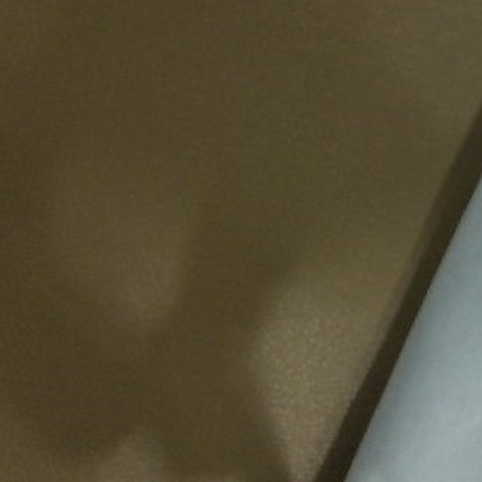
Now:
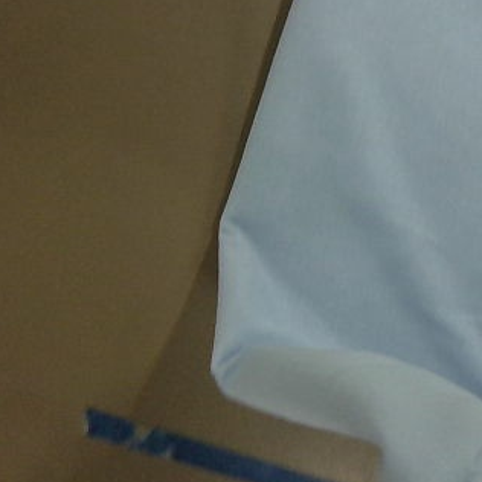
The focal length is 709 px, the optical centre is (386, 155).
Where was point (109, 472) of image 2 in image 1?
out of view
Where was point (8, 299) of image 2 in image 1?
out of view
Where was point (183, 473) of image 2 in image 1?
out of view
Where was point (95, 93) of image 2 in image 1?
out of view
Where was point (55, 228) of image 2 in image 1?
out of view
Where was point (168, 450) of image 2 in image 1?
out of view
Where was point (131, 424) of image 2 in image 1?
out of view
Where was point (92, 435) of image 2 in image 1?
out of view
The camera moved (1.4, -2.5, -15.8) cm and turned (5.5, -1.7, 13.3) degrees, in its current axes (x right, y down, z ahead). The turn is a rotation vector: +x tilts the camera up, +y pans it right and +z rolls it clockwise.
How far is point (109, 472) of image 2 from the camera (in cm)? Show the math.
Match in image 1: out of view, so can't triangulate
Depth by eye ≈ 27.5 cm
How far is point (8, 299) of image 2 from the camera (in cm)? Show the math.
Match in image 1: out of view, so can't triangulate
Depth by eye ≈ 26.2 cm
